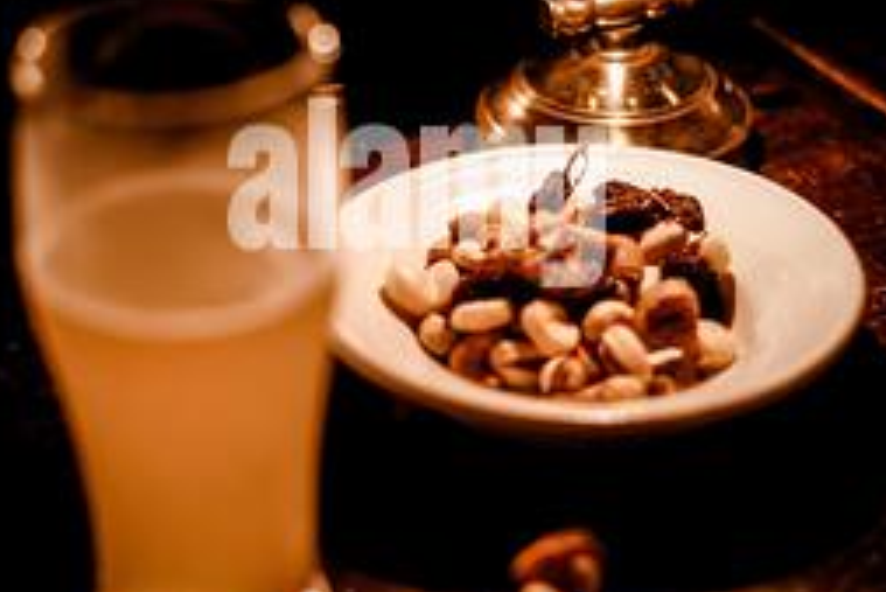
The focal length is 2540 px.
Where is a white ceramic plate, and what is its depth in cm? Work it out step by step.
Position in the image: (733, 208)
Endpoints: (341, 278), (859, 292)
Span in pixels = sqrt((859 - 341)^2 + (292 - 278)^2) = 518 px
True span: about 15.9 cm
Distance = focal length * true span / span in pixels = 2540 * 15.9 / 518 = 78.0 cm
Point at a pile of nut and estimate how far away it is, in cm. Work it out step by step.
Position in the image: (576, 292)
Endpoints: (386, 292), (733, 292)
Span in pixels = 733 - 386 = 347 px
True span: about 10.5 cm
Distance = focal length * true span / span in pixels = 2540 * 10.5 / 347 = 76.9 cm
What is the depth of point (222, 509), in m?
0.642
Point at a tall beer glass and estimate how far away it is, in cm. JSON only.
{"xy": [187, 327], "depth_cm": 61.6}
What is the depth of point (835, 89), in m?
0.965
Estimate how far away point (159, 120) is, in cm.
60.1
